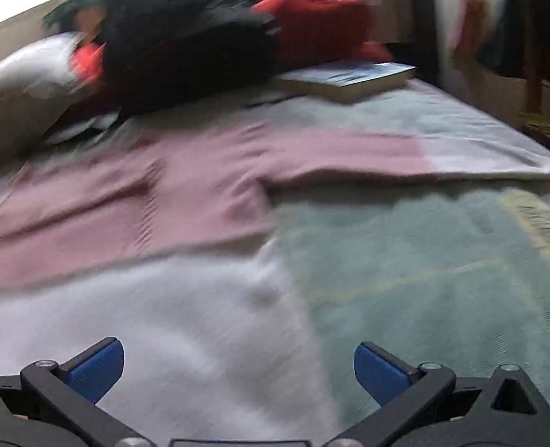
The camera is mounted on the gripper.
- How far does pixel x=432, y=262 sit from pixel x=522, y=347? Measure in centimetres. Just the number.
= 8.8
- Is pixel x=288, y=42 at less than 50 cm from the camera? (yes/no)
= No
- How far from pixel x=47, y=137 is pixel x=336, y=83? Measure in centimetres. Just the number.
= 57.0
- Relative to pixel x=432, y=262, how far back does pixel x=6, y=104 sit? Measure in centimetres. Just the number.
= 33.5
